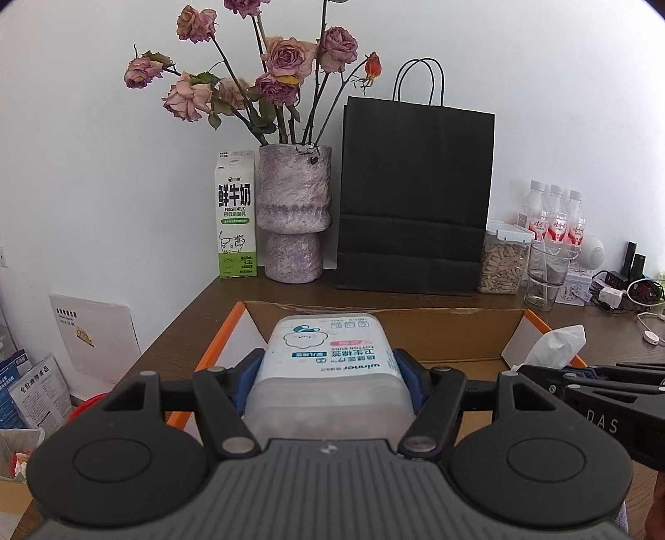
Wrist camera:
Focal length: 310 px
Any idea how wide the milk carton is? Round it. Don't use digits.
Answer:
seven centimetres
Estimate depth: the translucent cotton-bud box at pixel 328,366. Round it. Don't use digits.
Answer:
eleven centimetres
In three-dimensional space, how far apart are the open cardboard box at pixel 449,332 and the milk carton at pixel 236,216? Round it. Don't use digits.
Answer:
forty centimetres
